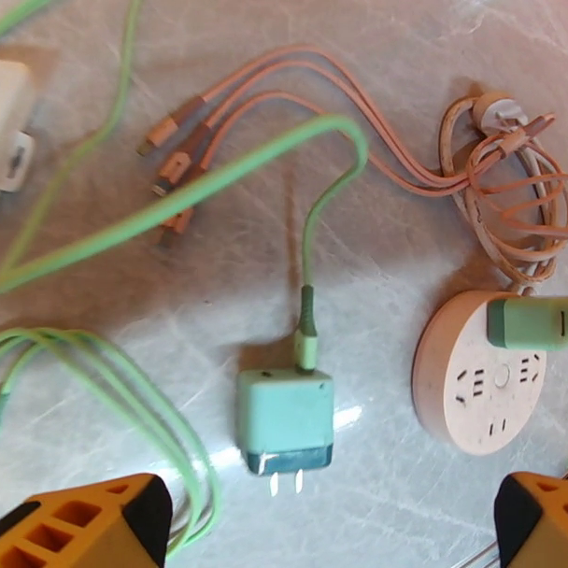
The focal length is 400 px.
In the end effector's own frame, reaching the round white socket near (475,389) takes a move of 8.2cm to the right, 5.6cm down and 10.2cm forward.
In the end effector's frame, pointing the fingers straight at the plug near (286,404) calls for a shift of 1.9cm to the left and 2.9cm down.
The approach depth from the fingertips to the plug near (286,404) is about 6.5cm.
